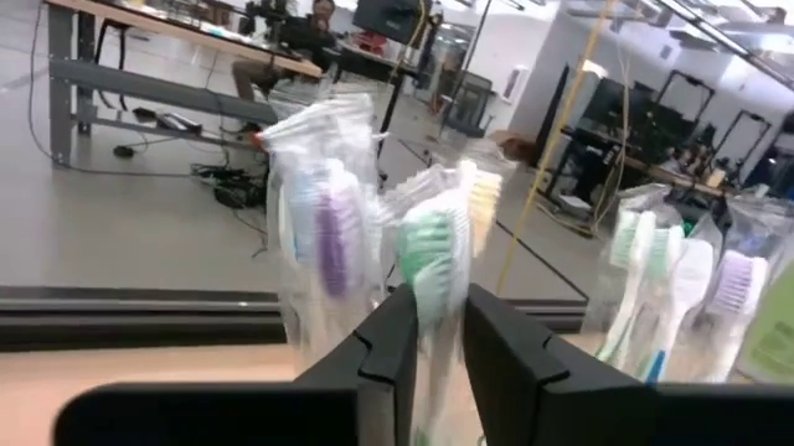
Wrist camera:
fingertip-to-wrapped green-headed toothbrush located at (427,248) lateral offset ... 3 millimeters left
camera range to the wrapped green-headed toothbrush located at (427,248) ... 98 millimeters
